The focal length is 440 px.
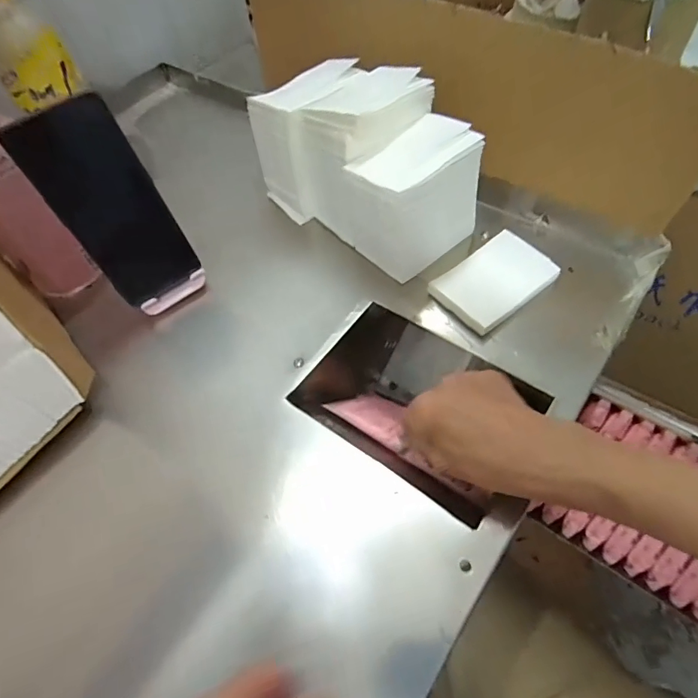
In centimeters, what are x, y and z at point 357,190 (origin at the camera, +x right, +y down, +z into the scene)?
(0.7, -13.1, 36.7)

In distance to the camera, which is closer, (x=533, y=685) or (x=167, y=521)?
(x=533, y=685)

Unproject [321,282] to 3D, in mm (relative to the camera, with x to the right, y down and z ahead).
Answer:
(-31, -75, 501)

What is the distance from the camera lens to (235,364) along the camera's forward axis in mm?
496

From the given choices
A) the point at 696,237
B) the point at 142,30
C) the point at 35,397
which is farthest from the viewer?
the point at 142,30

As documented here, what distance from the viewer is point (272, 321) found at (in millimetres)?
501

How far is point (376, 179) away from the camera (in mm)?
346

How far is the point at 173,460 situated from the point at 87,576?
0.132 metres

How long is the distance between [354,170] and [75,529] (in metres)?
0.413

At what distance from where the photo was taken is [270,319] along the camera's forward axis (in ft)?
1.644

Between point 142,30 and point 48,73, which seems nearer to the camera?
point 48,73

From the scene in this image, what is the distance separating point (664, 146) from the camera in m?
0.331

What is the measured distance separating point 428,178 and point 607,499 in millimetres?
249

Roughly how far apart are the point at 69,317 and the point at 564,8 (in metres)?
0.592

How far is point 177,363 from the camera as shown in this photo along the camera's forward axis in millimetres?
460

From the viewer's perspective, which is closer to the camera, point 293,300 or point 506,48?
point 506,48

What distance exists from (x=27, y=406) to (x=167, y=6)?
24.04 inches

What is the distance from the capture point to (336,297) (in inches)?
19.93

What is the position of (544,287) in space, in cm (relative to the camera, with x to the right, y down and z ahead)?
(17.8, -5.6, 40.3)

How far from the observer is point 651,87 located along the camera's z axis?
0.316 meters

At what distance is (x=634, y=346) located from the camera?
0.600m

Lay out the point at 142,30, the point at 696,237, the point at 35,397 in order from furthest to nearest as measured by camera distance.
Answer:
1. the point at 142,30
2. the point at 696,237
3. the point at 35,397

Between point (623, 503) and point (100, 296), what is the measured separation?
0.482 meters
